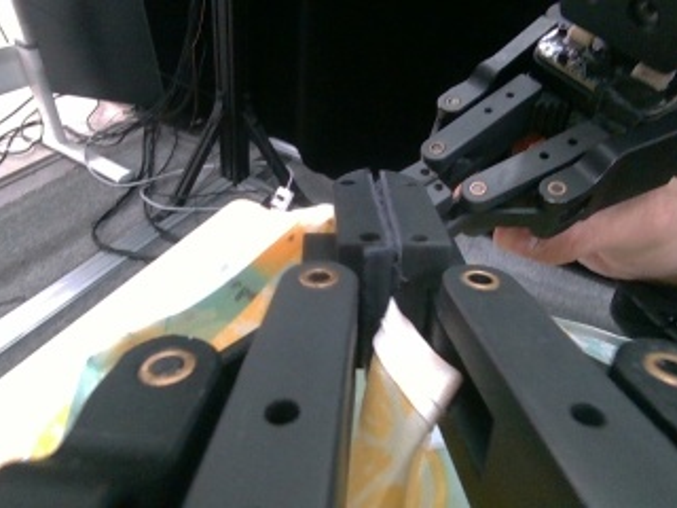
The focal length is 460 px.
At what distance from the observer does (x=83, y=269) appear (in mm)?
1346

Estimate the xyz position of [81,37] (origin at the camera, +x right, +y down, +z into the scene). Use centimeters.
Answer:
(-92.4, -78.1, 164.8)

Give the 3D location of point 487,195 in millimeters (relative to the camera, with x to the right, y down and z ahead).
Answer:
(50, -19, 152)

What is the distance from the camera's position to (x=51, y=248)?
1.406 meters

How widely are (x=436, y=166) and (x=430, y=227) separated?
0.077m

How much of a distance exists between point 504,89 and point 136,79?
1889mm

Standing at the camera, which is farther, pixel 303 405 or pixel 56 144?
pixel 56 144

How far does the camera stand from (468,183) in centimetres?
15.6

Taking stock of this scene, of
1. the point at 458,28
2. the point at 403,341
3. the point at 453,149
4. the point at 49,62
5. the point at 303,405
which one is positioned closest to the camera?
the point at 303,405

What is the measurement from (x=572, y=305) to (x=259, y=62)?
52.43 inches

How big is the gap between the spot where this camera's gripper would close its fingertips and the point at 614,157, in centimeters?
9.4

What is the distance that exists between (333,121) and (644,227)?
1454mm

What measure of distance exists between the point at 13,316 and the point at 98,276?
0.744 ft

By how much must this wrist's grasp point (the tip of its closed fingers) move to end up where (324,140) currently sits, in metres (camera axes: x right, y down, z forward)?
(-0.054, -0.394, 1.512)

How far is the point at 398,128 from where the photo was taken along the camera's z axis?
4.931 feet

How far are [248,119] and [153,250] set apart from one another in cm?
56.7

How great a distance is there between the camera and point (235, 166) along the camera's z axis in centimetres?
172.7

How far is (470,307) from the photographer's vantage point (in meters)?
0.074

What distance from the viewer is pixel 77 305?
1259mm

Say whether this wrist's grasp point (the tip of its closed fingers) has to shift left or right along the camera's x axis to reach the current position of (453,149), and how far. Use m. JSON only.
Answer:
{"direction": "right", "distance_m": 0.036}

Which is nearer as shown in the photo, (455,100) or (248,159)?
(455,100)

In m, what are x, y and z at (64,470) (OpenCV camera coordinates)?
(-0.027, 0.021, 0.045)

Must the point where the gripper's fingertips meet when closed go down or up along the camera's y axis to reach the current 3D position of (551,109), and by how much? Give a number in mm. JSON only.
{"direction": "up", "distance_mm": 49}

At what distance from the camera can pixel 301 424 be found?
0.053 m

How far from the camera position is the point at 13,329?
1.179m

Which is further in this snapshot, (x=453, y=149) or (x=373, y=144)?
(x=373, y=144)

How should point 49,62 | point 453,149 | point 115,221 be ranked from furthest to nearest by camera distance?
point 49,62
point 115,221
point 453,149
